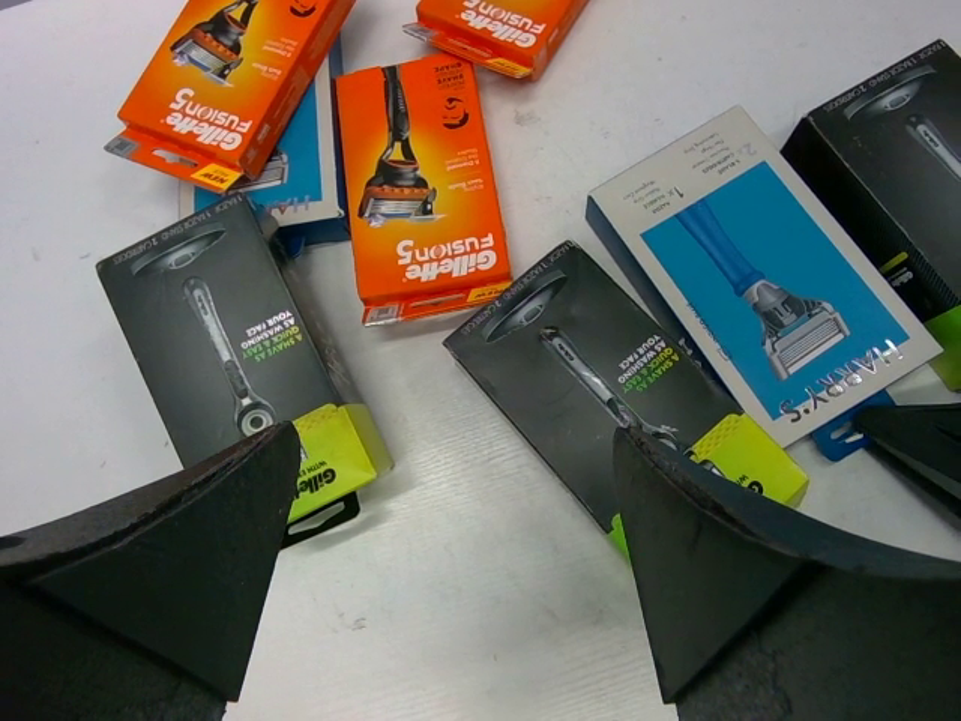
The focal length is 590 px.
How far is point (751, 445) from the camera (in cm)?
30.4
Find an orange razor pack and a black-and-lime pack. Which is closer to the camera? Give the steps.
Orange razor pack: at (508, 36), depth: about 40.8 cm
Black-and-lime pack: at (568, 356), depth: about 32.4 cm
Comparison: 32.4 < 40.8
Closer to the camera: black-and-lime pack
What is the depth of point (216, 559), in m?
0.103
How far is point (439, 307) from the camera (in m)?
0.370
